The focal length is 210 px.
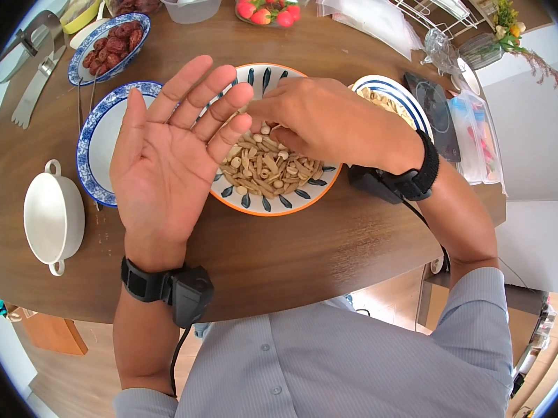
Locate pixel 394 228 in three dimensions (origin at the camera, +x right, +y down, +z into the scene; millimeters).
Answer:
(192, 33, 318)

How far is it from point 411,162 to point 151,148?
211mm

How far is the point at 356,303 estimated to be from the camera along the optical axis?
3.952 ft

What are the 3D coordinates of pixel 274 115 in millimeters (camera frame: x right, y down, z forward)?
(-5, -82, 176)

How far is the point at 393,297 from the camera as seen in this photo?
50.74 inches

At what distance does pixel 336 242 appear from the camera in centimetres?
28.9

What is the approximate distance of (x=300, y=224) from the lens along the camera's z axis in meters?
0.27

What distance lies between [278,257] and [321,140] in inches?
6.23

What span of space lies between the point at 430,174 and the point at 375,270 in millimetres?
207

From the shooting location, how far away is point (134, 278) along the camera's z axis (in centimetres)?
15.1

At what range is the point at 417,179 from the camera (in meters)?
0.15

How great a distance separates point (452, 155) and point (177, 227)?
1.860 feet

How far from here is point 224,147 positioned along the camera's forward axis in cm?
16.6

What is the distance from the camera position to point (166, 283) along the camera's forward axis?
168 mm

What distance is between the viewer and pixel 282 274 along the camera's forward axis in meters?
0.27

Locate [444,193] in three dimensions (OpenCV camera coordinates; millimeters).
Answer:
(153, -15, 154)
